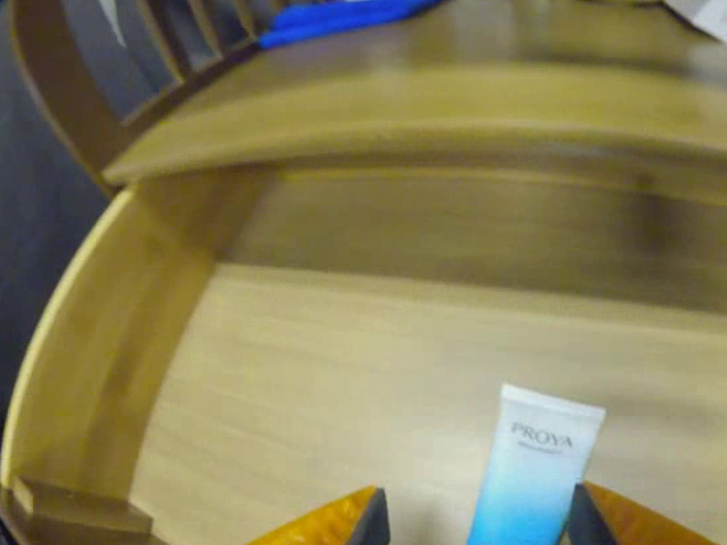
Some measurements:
Query: Compared with point (449, 158), is point (552, 62) closer to the camera?
Result: yes
Query: Compared with the countertop near (476, 104), is point (187, 319) closer to the camera?
Result: no
Query: Compared with point (187, 425), is point (487, 349) closer to the camera?
Result: yes
Query: Check whether the distance from the camera to point (410, 340) is below 110 mm.
Result: no
Query: Tell me if point (669, 225) is nearer to the camera than 500 mm.
Result: yes
